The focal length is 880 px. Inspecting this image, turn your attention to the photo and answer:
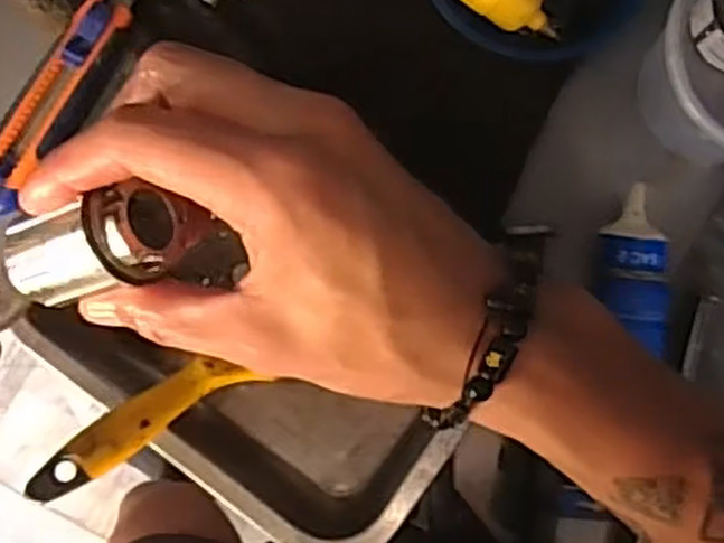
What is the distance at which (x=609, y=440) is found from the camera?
0.858 ft

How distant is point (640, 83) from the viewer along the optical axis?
1.762 ft

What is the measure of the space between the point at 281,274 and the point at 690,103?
294mm

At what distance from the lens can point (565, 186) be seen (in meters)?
0.531

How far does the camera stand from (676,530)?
27.2cm

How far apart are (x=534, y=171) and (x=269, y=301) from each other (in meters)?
0.317

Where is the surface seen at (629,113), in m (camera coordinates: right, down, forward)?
(0.166, -0.098, 0.535)

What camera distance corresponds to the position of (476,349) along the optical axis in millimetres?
254

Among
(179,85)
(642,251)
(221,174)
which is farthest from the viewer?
(642,251)

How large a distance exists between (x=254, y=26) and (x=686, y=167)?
0.278 meters

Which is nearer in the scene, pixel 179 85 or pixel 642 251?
pixel 179 85

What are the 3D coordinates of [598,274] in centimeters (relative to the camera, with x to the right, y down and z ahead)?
(13.9, 0.2, 51.1)

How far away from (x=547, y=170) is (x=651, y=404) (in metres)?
0.285

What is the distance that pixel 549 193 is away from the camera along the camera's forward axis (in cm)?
53.1

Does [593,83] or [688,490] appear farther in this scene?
[593,83]

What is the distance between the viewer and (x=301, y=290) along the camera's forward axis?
24.7 cm

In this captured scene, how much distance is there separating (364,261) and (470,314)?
1.47 inches

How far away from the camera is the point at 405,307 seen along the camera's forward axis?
248 mm

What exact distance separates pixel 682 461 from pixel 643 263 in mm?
255

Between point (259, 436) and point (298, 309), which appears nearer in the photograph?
point (298, 309)

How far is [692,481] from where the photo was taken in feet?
0.872

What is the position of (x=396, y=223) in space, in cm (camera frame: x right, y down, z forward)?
(1.0, -1.4, 24.9)

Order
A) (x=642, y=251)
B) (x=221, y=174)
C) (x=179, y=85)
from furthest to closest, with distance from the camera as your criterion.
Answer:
(x=642, y=251), (x=179, y=85), (x=221, y=174)
